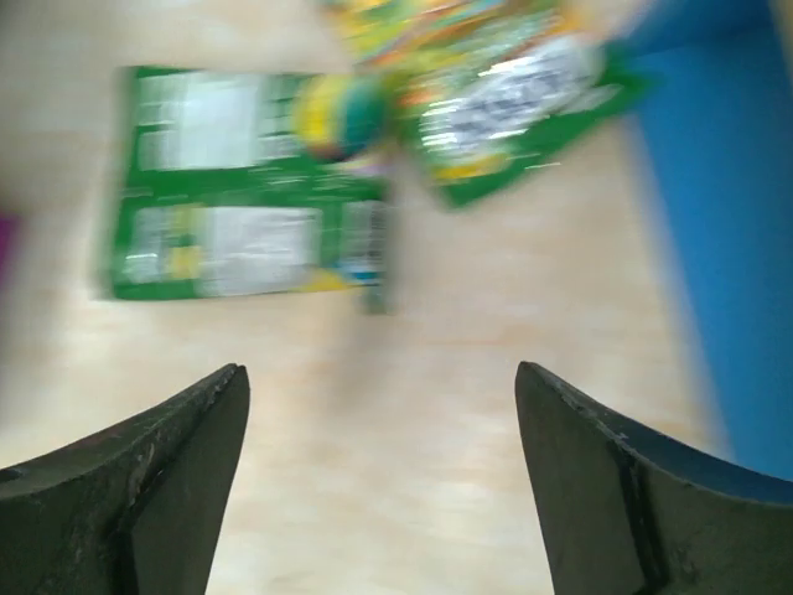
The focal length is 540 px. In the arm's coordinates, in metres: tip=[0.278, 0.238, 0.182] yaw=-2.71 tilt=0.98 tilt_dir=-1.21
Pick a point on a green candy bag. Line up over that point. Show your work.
Green candy bag: pixel (252, 211)
Spot straight below the gripper: (359, 367)
Offset right in the picture ≈ -0.059 m
Offset up in the picture ≈ 0.082 m
Picture right, in the arm's axes = (cos(yaw), sin(yaw)) = (cos(-2.71), sin(-2.71)) = (-0.908, -0.418)
Picture up, in the arm's axes = (-sin(yaw), cos(yaw)) = (0.418, -0.908)
Move = offset right × picture right + offset up × picture up = -0.059 × (-0.908, -0.418) + 0.082 × (0.418, -0.908) = (0.088, -0.050) m
Target = tip + move = (0.278, 0.238) + (0.088, -0.050) = (0.366, 0.188) m
Distance to move = √(0.088² + (-0.050)²) = 0.101 m
Lined up to begin with (within 0.02 m)? 0.101 ≥ 0.02, so no
